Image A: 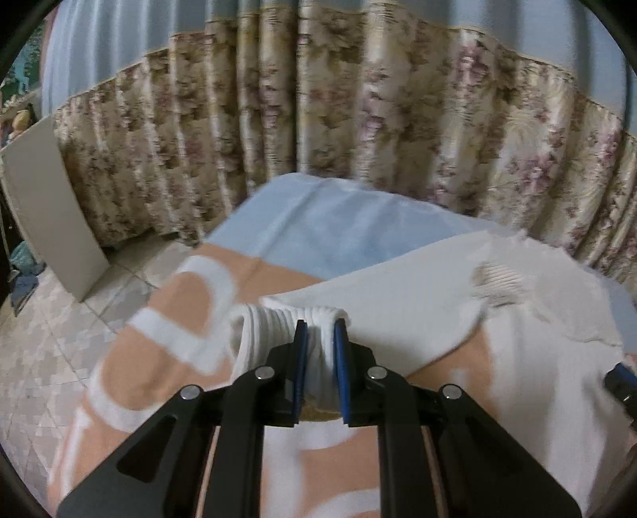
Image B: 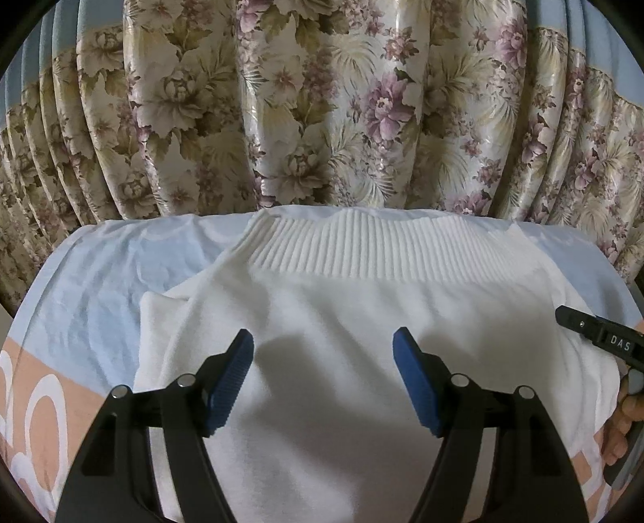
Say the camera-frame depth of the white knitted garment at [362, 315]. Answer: Estimated at 17.8 centimeters.
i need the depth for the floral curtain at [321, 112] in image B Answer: It's 42.5 centimeters away.
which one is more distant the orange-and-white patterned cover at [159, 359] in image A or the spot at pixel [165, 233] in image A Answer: The spot at pixel [165, 233] in image A is deeper.
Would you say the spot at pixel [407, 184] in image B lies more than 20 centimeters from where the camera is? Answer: yes
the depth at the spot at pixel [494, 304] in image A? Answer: Approximately 22.3 centimeters.
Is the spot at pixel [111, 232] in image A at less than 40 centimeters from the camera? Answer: no
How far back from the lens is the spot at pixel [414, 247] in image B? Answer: It's 23.3 centimeters away.
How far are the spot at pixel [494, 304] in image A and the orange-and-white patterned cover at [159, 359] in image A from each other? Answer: I'd say 34.9 centimeters.
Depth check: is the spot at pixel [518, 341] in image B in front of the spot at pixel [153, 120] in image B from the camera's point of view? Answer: yes
